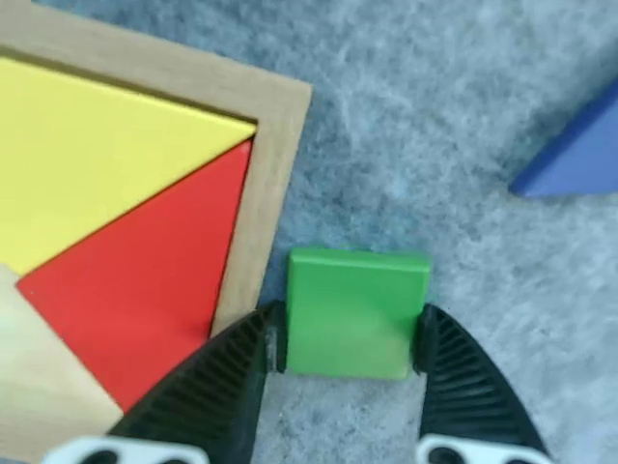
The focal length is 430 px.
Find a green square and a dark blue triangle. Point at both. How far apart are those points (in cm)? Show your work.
Green square: pixel (354, 302), depth ≈ 10.9 cm
Dark blue triangle: pixel (577, 164), depth ≈ 9.6 cm
Gap in the image plane ≈ 5.8 cm
Depth gap = 10.9 − 9.6 = 1.3 cm
Distance = √(gap in the image plane² + depth gap²) = √(5.8² + 1.3²) = 5.9 cm
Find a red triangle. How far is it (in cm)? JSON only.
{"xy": [127, 297], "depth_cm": 11.0}
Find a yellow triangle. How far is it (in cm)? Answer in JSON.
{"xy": [89, 147], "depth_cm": 9.6}
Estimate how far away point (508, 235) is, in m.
0.111
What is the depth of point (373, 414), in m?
0.131
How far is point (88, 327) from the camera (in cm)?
11.3
